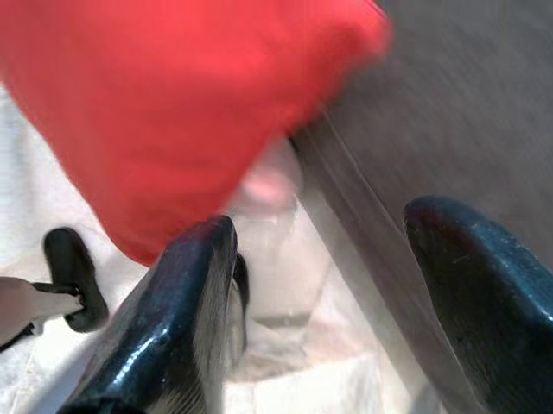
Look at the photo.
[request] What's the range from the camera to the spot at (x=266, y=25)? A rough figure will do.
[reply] around 15 cm
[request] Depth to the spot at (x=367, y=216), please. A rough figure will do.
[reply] around 25 cm
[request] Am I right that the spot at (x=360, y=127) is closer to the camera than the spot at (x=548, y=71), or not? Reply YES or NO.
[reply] NO
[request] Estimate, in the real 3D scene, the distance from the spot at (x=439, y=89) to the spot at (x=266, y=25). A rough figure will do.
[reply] around 10 cm
